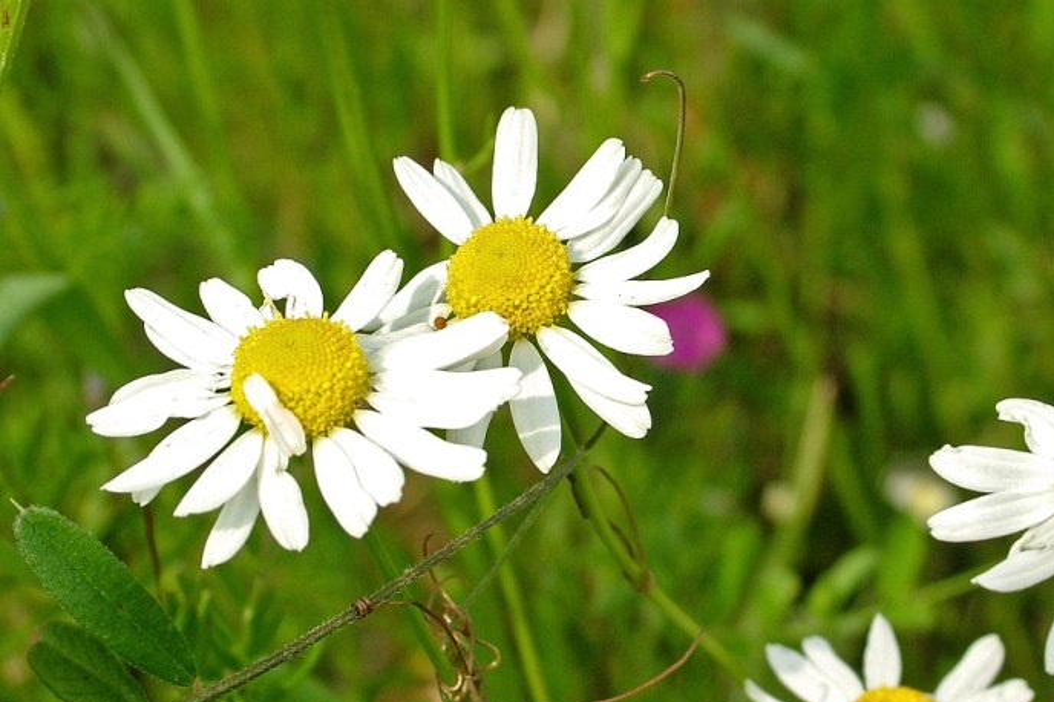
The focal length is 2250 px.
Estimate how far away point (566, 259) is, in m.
0.165
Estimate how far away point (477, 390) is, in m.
0.151
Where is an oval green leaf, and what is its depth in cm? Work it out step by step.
Pixel: (103, 593)
Opposite edges: (20, 514), (192, 681)
Span in the image = √((192 − 20)² + (681 − 514)²) = 240 px
Real span ≈ 1.6 cm
Distance from the camera = focal length × real span / span in the image = 2250 × 1.6 / 240 = 15.0 cm
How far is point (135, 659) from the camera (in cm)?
15.2
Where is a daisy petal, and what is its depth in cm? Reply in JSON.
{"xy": [996, 469], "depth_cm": 16.0}
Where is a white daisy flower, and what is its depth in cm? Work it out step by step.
Pixel: (299, 402)
Opposite edges: (88, 423), (517, 377)
Span in the image = √((517 − 88)² + (423 − 377)²) = 431 px
Real span ≈ 3.0 cm
Distance from the camera = focal length × real span / span in the image = 2250 × 3.0 / 431 = 15.7 cm
